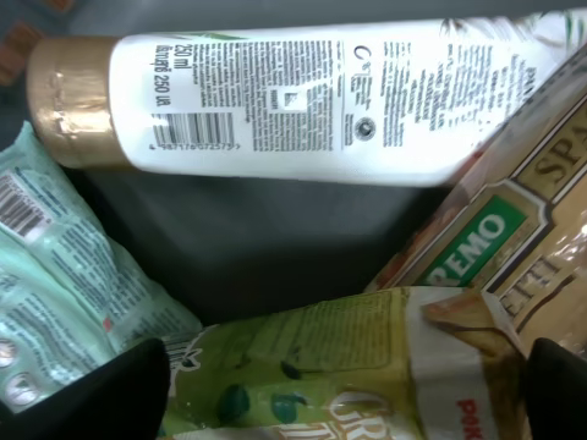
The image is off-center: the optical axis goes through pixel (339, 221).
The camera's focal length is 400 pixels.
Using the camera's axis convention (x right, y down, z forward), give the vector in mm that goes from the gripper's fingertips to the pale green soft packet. (-109, -3, 58)
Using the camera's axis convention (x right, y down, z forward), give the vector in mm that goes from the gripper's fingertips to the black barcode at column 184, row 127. (-51, -65, 37)
